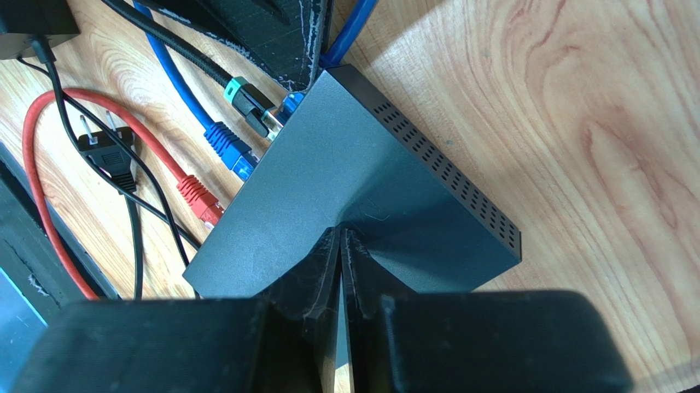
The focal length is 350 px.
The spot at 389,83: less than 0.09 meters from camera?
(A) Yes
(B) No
B

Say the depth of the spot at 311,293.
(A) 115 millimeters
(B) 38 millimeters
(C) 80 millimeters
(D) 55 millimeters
C

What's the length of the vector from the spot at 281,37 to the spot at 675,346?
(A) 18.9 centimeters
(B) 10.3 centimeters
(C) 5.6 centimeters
A

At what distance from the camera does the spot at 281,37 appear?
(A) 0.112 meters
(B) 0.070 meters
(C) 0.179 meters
A

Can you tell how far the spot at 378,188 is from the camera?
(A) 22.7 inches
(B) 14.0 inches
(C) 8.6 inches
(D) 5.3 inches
D

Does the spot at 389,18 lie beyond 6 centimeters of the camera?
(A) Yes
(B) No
A

